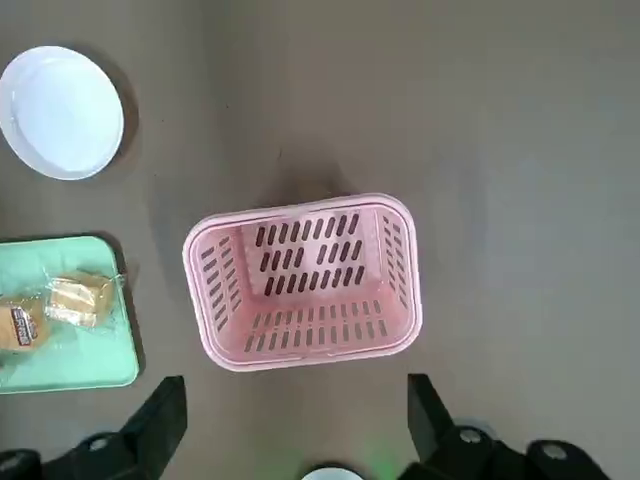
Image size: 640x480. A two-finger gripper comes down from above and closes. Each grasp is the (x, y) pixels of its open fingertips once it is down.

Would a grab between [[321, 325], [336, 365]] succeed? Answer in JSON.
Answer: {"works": true}

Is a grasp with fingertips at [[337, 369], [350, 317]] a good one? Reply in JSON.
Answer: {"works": false, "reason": "off_balance"}

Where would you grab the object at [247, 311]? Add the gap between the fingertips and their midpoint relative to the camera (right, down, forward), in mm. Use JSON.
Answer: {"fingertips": [[291, 193], [296, 221]], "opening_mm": 35, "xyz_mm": [-33, -41, 469]}

